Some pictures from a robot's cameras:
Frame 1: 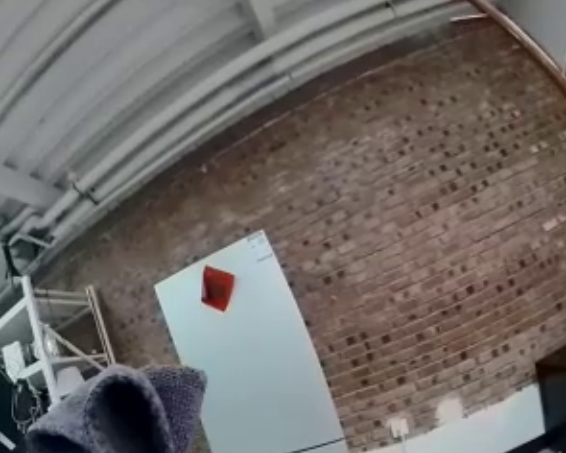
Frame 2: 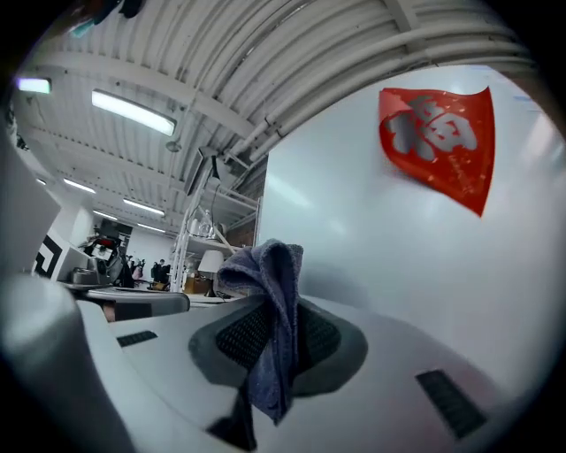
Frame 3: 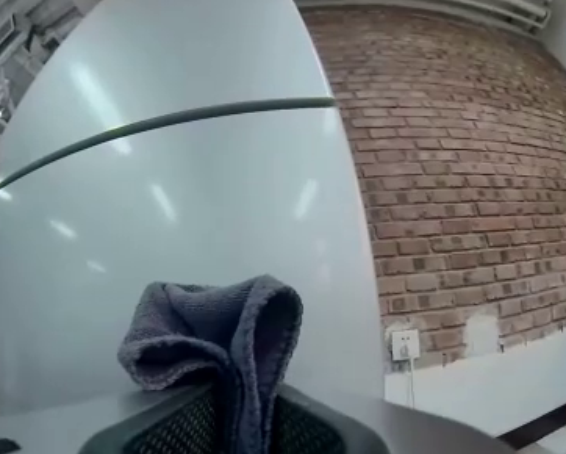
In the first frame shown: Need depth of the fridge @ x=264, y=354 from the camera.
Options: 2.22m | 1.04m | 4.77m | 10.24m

1.04m

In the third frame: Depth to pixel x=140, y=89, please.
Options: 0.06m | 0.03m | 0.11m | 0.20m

0.20m

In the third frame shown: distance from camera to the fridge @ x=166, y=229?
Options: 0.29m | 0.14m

0.14m

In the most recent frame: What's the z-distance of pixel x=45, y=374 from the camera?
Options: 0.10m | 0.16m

0.10m

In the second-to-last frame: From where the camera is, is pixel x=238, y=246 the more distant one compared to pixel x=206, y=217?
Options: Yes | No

Yes

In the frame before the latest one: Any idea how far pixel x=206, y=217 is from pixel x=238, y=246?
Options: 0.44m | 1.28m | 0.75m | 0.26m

0.75m

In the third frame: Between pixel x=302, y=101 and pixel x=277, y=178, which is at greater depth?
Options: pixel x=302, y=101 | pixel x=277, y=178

pixel x=302, y=101

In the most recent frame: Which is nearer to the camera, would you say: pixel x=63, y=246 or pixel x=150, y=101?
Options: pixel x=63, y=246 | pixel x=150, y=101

pixel x=63, y=246

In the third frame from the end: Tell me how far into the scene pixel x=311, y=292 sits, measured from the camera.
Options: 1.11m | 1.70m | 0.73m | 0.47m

1.70m

